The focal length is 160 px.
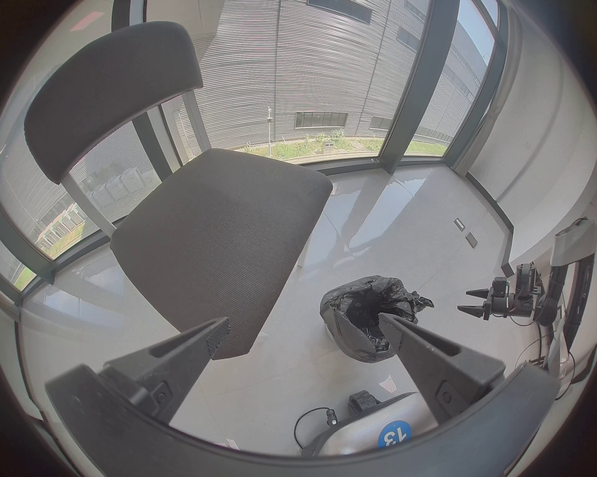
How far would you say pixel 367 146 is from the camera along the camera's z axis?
3.465 feet

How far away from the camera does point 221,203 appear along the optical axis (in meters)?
0.261

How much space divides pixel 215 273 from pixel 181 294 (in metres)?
0.056

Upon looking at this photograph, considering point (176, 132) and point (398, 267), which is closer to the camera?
point (176, 132)

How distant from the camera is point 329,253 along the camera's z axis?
733 millimetres

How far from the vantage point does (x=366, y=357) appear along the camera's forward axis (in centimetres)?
31.3

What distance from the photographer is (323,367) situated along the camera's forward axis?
0.476 metres

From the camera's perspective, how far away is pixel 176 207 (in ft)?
0.820

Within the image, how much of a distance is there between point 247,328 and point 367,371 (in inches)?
23.15

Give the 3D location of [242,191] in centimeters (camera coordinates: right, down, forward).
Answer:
(-10.3, -8.4, 27.9)

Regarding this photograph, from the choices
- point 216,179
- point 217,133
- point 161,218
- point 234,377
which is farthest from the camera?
point 217,133

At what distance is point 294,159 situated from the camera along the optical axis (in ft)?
3.058

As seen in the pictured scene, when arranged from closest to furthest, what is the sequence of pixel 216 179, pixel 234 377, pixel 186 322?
pixel 186 322, pixel 216 179, pixel 234 377

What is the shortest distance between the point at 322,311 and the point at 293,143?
85.7cm

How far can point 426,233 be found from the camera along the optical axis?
87.4cm

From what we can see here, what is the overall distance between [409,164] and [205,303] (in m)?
1.861

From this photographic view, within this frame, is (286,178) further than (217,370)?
No

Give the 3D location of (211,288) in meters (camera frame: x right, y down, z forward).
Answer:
(-0.111, 0.064, 0.186)

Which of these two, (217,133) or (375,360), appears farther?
(217,133)

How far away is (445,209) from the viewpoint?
3.460ft

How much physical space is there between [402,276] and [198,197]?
864 millimetres

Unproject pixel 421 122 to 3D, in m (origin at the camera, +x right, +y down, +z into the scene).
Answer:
(1.085, -1.022, 1.017)

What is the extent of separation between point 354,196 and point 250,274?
92.1 cm
